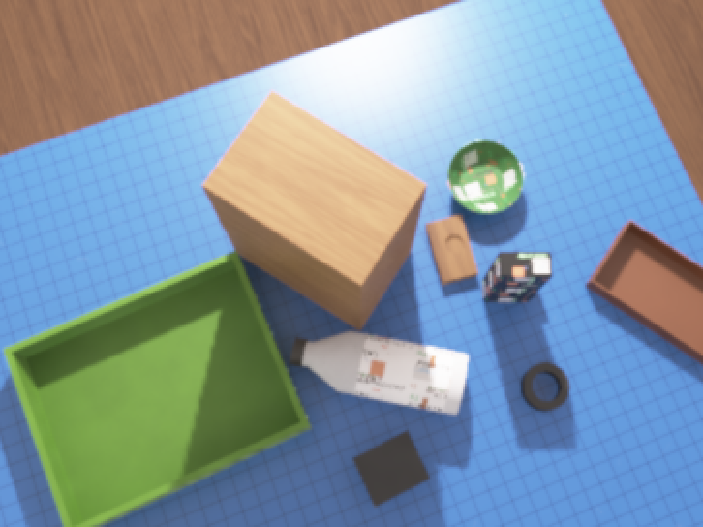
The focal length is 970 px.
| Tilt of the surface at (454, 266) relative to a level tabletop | 1 deg |
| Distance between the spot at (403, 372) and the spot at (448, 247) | 17 centimetres |
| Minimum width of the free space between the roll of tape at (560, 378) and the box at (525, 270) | 7 centimetres |
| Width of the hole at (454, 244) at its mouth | 2 centimetres |
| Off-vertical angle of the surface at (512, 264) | 89 deg |
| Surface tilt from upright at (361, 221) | 90 deg |
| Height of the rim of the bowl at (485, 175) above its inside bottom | 3 centimetres |
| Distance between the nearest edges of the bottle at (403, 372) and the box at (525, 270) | 7 centimetres |
